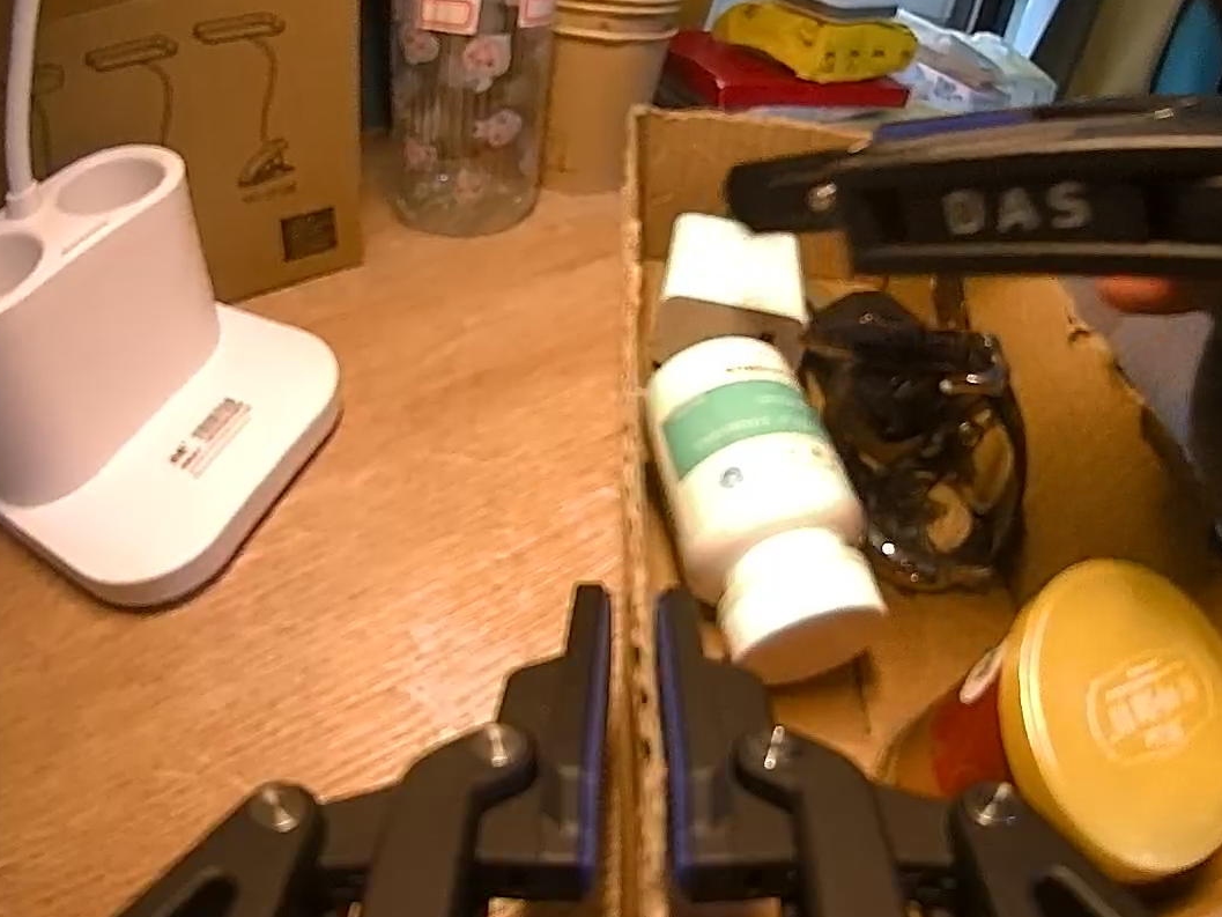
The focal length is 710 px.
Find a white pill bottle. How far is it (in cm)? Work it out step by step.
Position in the image: (757, 492)
Edge pixels: (673, 529), (850, 485)
Size in pixels = sqrt((850 - 673)^2 + (529 - 485)^2) = 182 px
Physical size: about 4.0 cm
Distance = focal length * physical size / size in pixels = 710 * 4.0 / 182 = 15.6 cm
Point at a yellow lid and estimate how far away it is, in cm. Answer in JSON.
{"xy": [1124, 710], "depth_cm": 8.4}
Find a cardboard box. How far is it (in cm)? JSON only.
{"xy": [199, 1], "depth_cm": 15.5}
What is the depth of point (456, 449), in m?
0.199
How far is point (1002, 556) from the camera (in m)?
0.182
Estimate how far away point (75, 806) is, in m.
0.104
